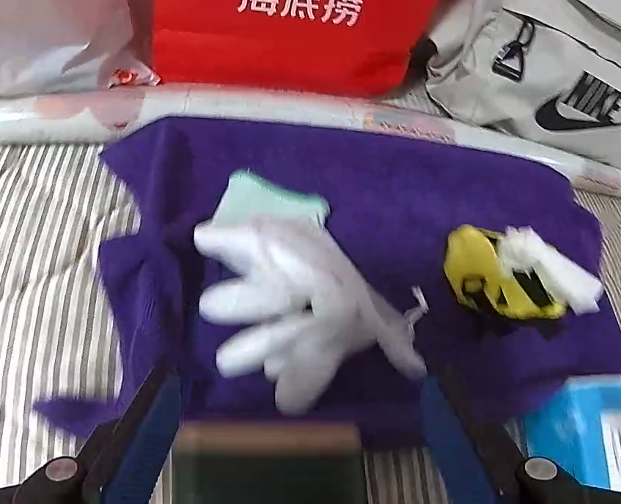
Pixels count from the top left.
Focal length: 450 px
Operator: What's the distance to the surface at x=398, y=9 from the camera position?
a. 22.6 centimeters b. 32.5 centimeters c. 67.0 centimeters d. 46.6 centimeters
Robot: b
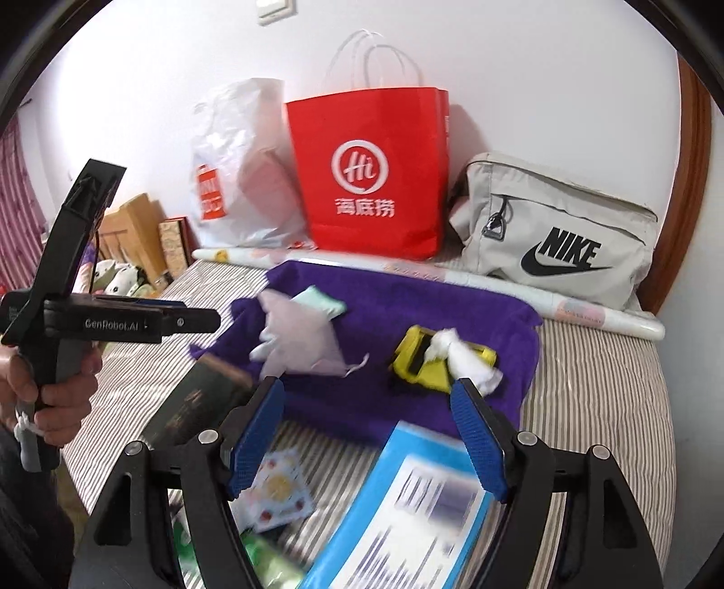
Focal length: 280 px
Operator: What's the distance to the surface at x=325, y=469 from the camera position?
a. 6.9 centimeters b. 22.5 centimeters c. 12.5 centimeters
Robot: b
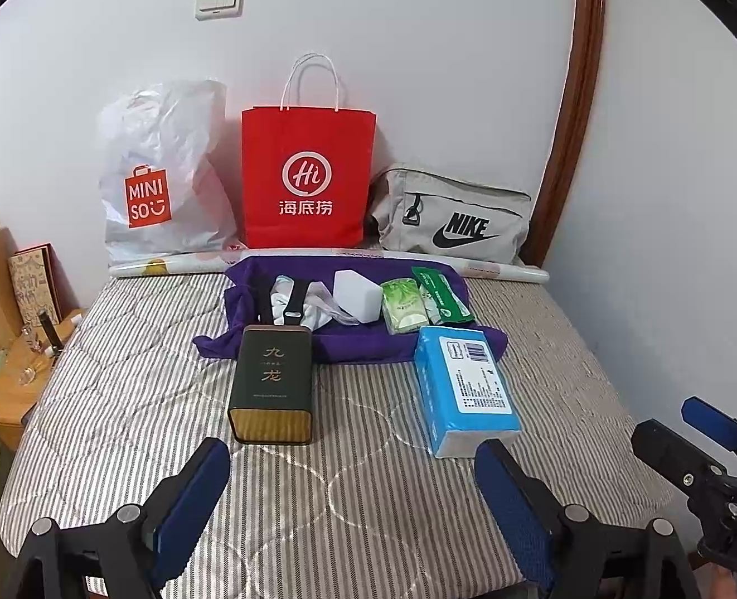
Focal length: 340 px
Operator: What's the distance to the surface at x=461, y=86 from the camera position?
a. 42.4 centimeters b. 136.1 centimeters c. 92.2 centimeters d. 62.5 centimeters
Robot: d
